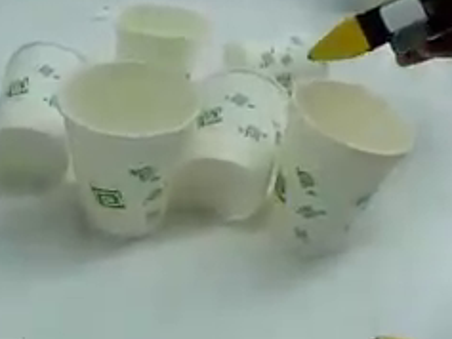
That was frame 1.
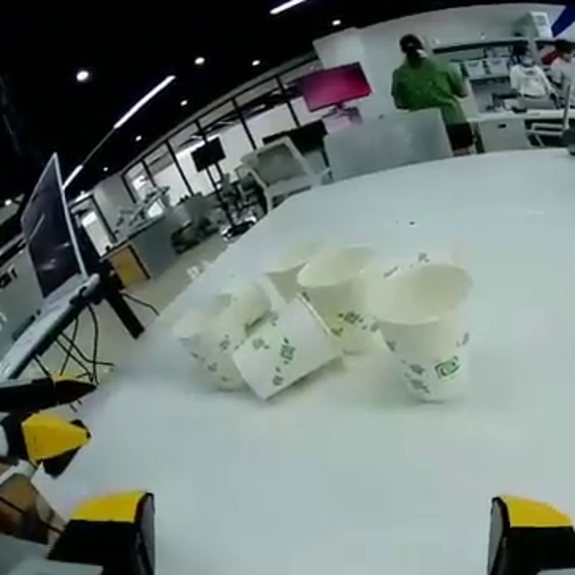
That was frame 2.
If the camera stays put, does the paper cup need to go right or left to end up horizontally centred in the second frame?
left

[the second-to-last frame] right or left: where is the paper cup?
left

